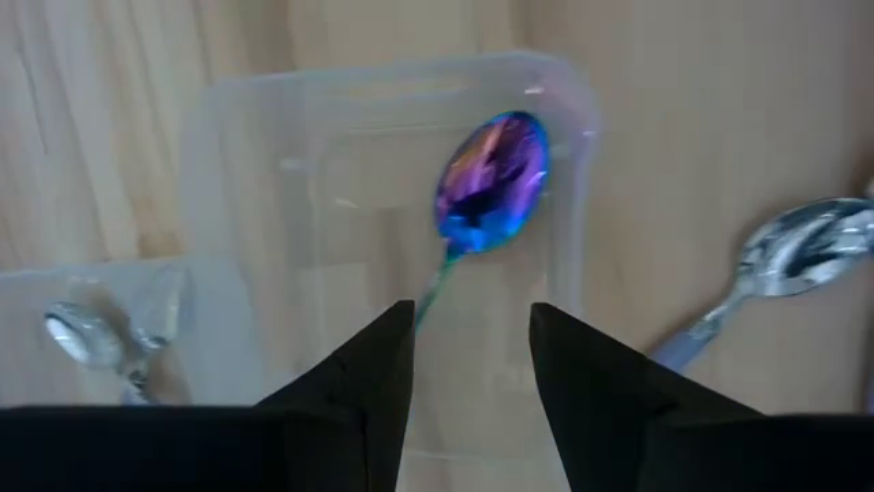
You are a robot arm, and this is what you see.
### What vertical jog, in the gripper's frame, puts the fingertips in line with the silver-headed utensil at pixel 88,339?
down: 0.080 m

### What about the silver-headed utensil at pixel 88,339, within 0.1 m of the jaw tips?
no

